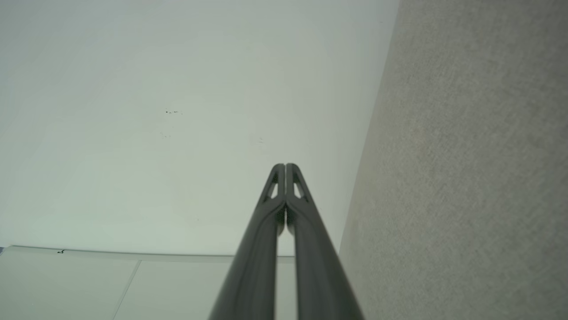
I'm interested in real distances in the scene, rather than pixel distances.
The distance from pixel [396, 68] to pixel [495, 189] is 20.2 cm.
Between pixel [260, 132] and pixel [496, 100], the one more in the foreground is pixel [496, 100].
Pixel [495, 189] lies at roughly 14.8 cm from the camera.
